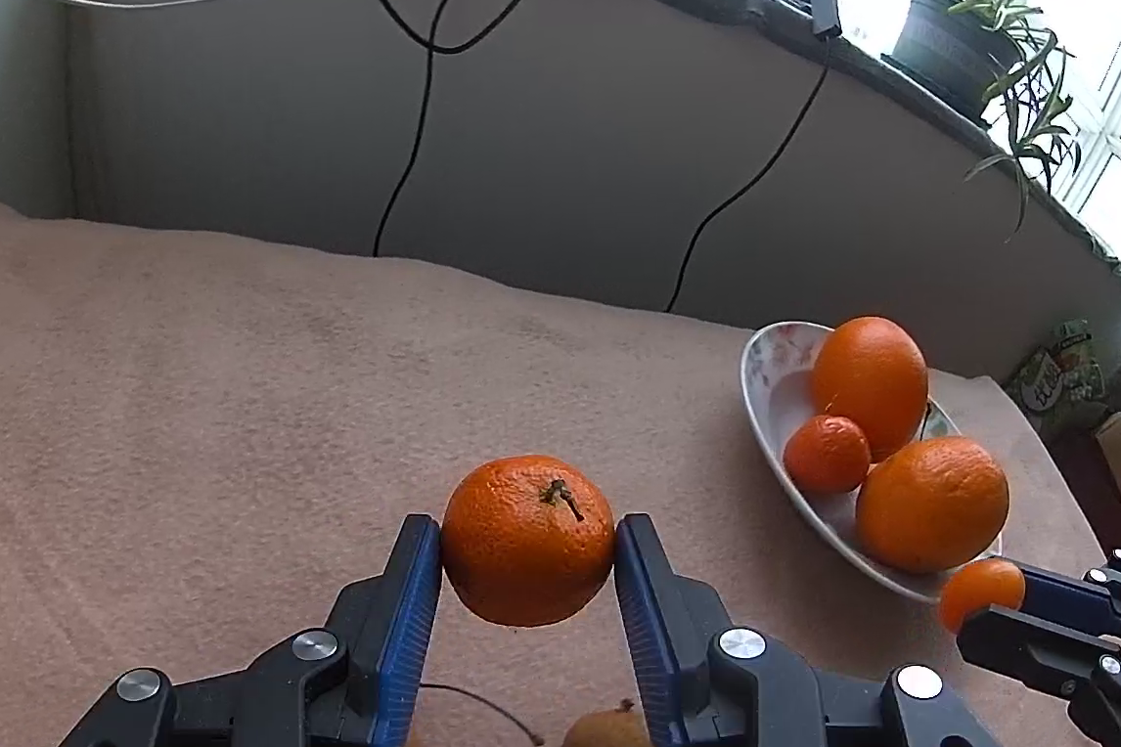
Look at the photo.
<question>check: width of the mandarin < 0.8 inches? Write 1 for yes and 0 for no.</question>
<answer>0</answer>
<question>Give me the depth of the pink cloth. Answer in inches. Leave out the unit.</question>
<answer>7</answer>
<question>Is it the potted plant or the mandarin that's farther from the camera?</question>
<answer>potted plant</answer>
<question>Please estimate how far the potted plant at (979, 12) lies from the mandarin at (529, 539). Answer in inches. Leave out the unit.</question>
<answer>25</answer>
